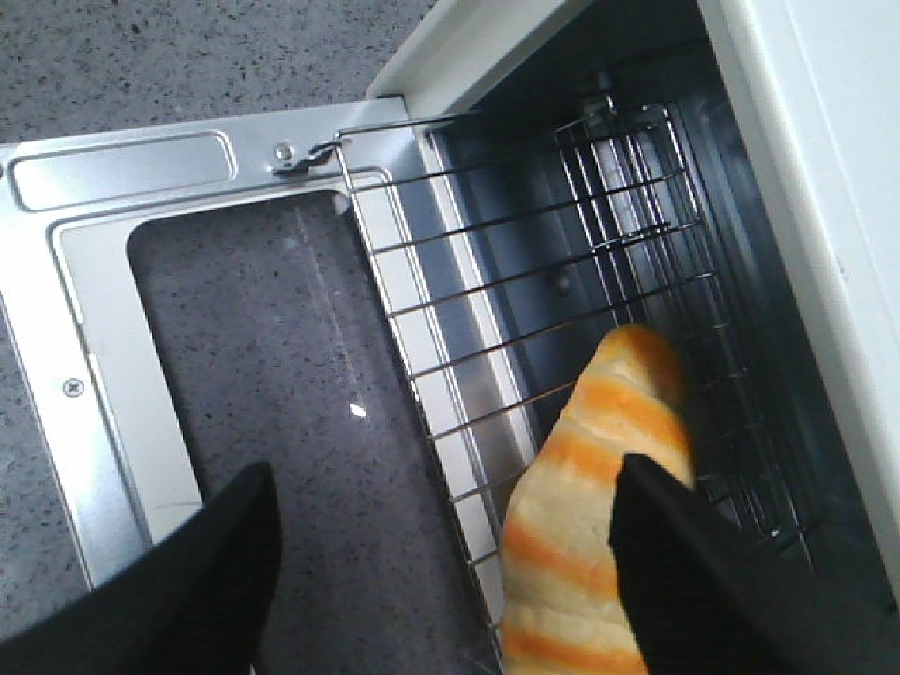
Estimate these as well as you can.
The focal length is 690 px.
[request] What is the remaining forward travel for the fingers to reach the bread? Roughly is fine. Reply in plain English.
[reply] 71 mm.
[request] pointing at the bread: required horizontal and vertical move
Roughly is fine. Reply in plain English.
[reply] That's 35 mm right and 94 mm down.
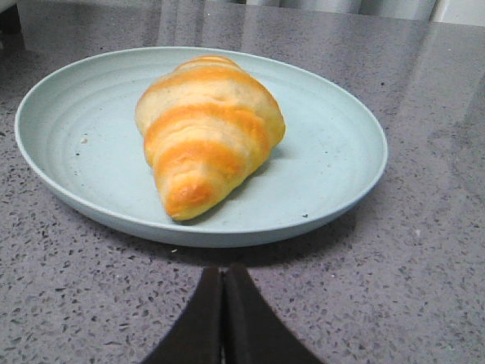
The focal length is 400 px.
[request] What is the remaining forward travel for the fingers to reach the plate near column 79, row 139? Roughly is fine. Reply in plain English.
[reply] 132 mm.
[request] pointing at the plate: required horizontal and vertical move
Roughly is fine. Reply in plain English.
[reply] That's 85 mm left and 15 mm up.
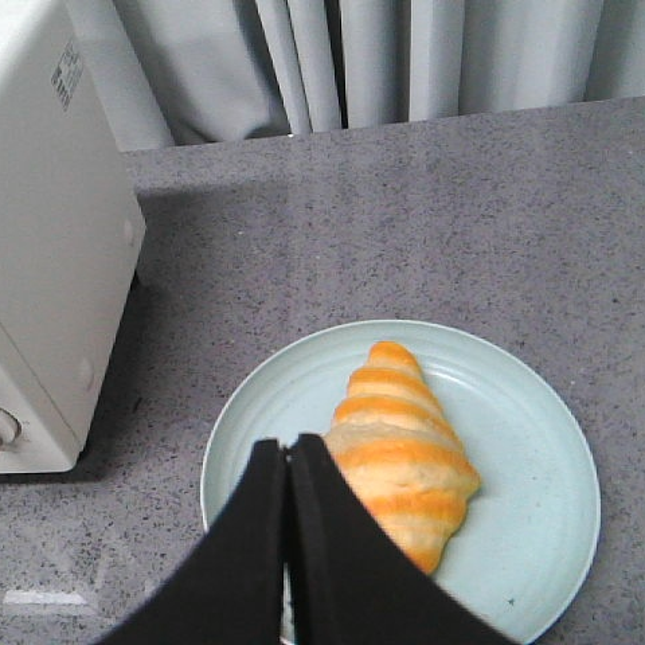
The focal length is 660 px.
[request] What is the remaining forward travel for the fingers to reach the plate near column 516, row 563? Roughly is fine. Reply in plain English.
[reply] 157 mm.
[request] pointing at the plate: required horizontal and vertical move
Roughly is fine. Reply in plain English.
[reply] That's 110 mm right and 158 mm down.
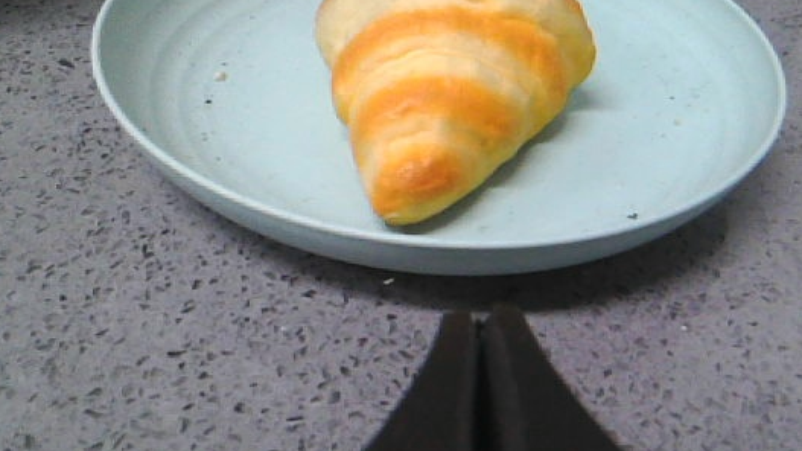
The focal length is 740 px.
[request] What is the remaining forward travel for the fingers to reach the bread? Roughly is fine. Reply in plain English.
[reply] 95 mm.
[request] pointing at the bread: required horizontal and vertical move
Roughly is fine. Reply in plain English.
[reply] That's 7 mm left and 32 mm up.
